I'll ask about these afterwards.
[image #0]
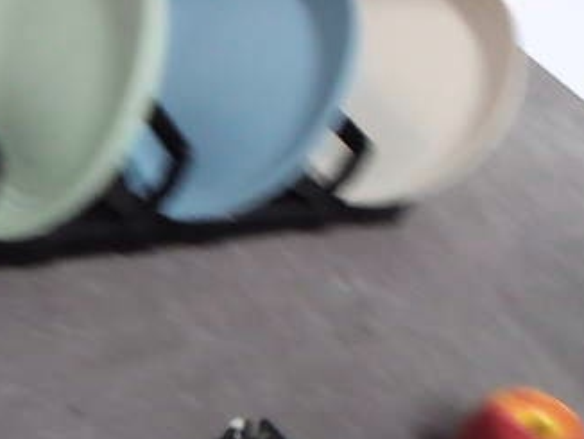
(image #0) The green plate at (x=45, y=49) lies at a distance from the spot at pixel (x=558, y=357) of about 41.0 cm.
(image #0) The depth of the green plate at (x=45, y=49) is 47.6 cm.
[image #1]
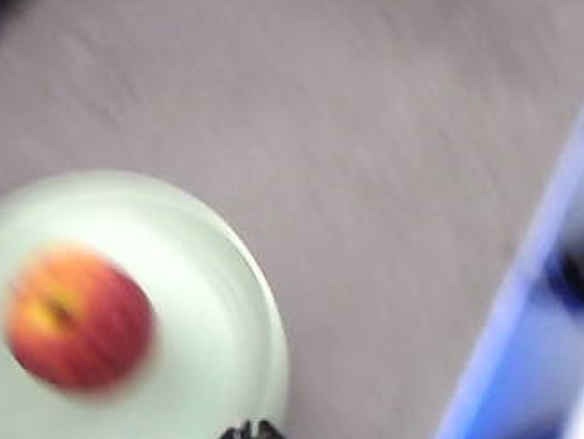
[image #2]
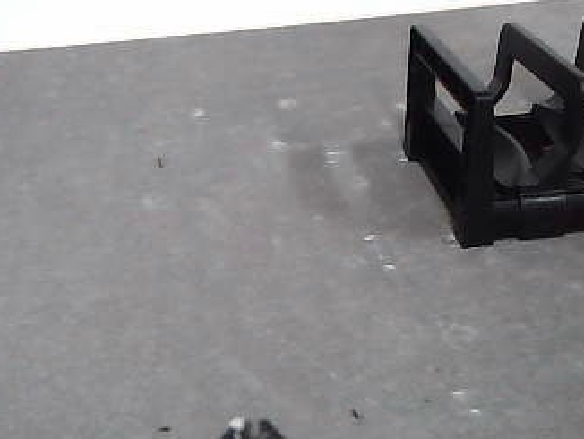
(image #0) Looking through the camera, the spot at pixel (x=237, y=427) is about 13.0 cm away.
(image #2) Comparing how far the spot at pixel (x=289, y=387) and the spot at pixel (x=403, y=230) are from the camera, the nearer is the spot at pixel (x=289, y=387).
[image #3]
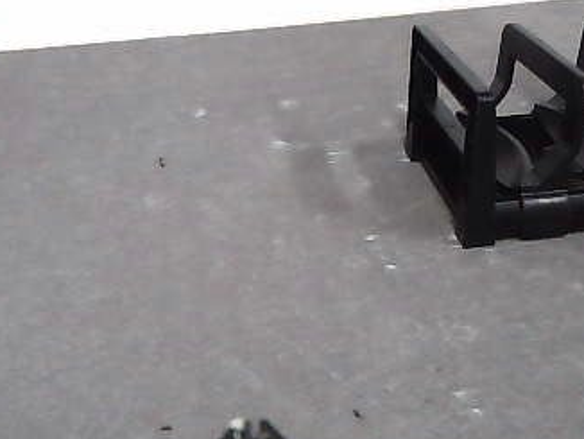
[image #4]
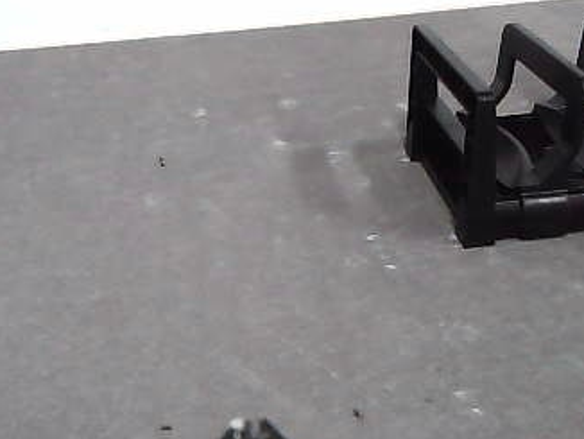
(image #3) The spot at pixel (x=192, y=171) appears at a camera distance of 49.2 cm.
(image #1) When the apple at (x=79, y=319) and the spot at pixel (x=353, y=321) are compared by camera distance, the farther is the spot at pixel (x=353, y=321).
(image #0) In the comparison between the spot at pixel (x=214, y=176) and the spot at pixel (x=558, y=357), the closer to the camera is the spot at pixel (x=214, y=176).
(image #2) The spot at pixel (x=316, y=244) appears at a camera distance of 41.2 cm.
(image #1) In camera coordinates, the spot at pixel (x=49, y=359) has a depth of 37.8 cm.
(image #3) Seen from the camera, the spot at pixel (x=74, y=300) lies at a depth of 37.5 cm.
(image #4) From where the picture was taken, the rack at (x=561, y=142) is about 40.5 cm away.
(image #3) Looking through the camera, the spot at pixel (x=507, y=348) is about 33.5 cm away.
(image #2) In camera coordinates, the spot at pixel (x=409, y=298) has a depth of 36.8 cm.
